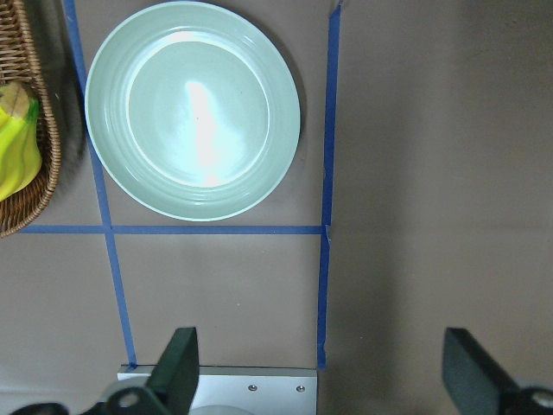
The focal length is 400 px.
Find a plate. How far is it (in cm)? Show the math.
Position in the image: (193, 104)
Opposite edges: (86, 93), (299, 128)
Size in pixels = √((299 - 86)² + (128 - 93)²) = 216 px
Physical size ≈ 19.4 cm
Distance = focal length × physical size / size in pixels = 400 × 19.4 / 216 = 35.9 cm
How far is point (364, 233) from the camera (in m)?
0.434
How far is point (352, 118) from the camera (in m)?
0.389
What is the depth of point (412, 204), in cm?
42.0
